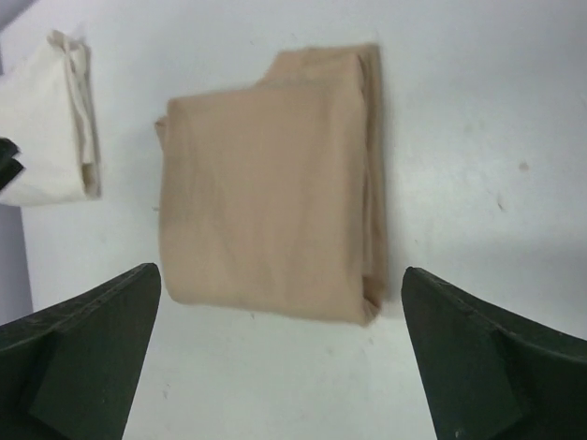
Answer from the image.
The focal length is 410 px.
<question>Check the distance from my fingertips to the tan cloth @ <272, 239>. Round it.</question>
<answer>It measures 0.19 metres.</answer>
